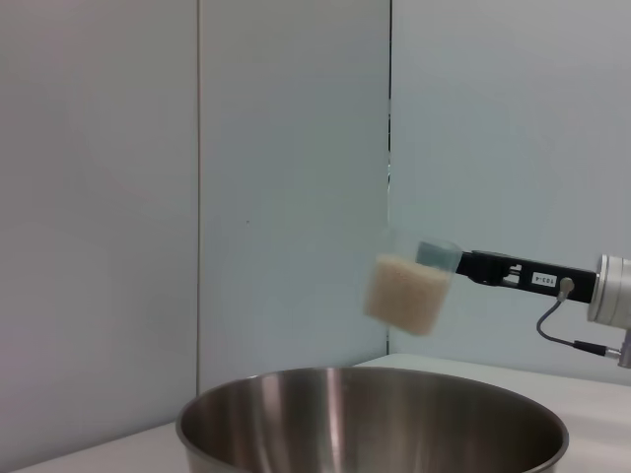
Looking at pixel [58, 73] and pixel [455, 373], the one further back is pixel [455, 373].
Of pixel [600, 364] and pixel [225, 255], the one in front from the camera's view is pixel [225, 255].
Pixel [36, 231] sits 51.5 cm from the camera.
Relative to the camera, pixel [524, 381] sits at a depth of 79.9 cm.
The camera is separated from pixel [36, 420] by 51.9 cm.
